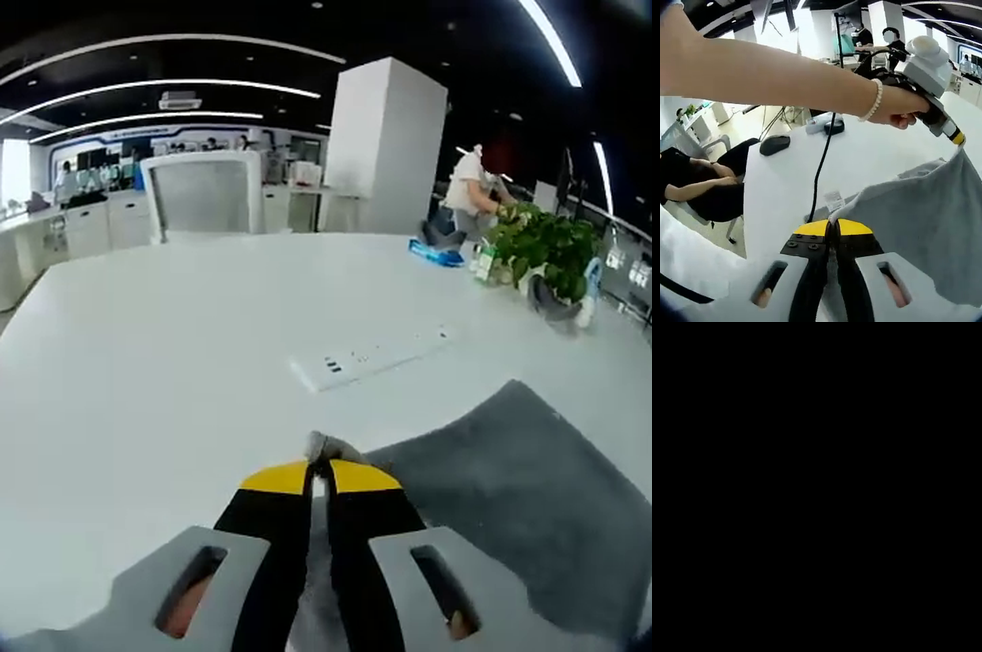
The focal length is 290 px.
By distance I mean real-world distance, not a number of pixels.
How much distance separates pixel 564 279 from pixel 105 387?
93.4 centimetres

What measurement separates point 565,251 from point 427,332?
533 millimetres

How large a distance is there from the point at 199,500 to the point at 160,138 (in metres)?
6.58

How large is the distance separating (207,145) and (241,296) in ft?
20.63

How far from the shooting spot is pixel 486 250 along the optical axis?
687 millimetres

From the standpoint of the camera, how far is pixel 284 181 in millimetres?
2943

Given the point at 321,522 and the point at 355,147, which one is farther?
the point at 355,147

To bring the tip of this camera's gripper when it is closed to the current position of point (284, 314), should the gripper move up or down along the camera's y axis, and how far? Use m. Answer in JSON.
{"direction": "up", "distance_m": 0.069}

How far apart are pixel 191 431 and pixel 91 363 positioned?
17.4cm

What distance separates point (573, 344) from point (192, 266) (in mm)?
863

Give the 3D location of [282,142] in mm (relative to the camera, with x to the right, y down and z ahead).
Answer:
(-977, -4156, 5506)

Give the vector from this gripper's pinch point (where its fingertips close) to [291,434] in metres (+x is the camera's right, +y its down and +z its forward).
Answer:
(-0.029, 0.041, 0.112)

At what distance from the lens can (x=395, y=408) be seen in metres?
0.28

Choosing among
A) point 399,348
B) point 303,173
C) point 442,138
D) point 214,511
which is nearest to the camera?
point 214,511

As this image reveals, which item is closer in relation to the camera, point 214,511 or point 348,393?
point 214,511

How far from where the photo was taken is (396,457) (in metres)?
0.22

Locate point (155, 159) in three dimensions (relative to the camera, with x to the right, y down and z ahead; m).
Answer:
(-0.566, -0.552, 0.713)

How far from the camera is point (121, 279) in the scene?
454 mm

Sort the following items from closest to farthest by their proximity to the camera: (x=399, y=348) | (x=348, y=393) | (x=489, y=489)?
(x=489, y=489) < (x=348, y=393) < (x=399, y=348)

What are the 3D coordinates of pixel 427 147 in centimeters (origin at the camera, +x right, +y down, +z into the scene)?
(129.5, -230.9, 303.2)

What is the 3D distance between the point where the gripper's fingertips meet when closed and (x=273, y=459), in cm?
11.0

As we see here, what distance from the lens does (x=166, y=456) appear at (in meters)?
0.19

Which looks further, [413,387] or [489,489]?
[413,387]

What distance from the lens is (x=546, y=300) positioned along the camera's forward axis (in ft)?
2.05

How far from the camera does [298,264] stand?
61.0cm

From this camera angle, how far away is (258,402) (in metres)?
0.26

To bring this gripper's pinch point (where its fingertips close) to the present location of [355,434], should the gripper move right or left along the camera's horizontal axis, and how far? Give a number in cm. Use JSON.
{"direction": "right", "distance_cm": 2.7}
